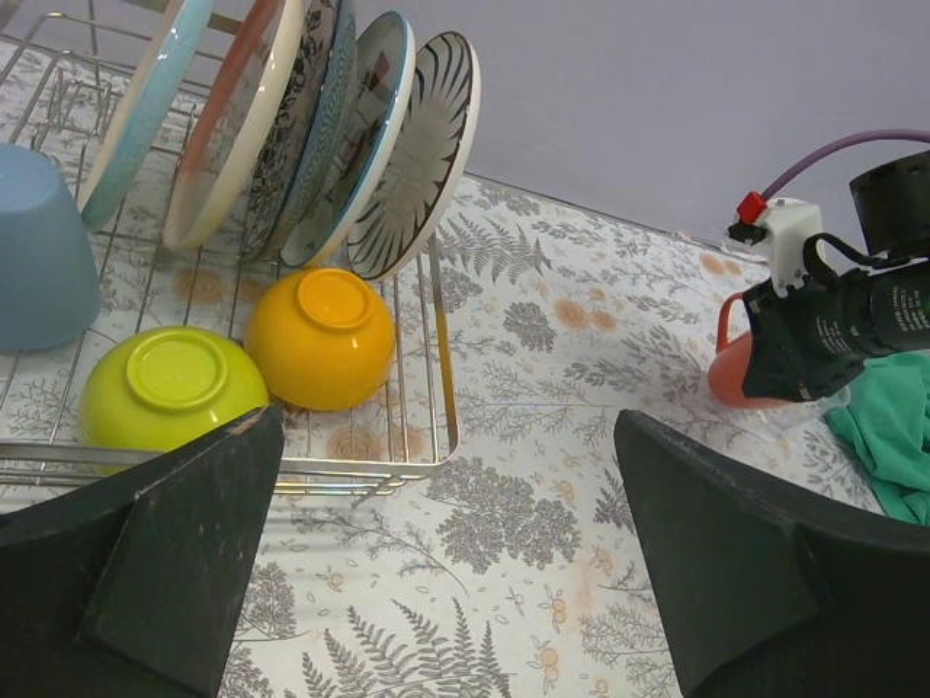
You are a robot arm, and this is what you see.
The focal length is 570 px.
Query: Someone facing the camera is told to glance toward the light-blue cup. With 12 o'clock straight ahead, should they glance nearer 3 o'clock or 9 o'clock?
Result: 3 o'clock
Query: A stop to keep the light-blue cup from being shoved away by the gripper should go on which side of the light-blue cup, right or left, in the camera's view?
Result: left
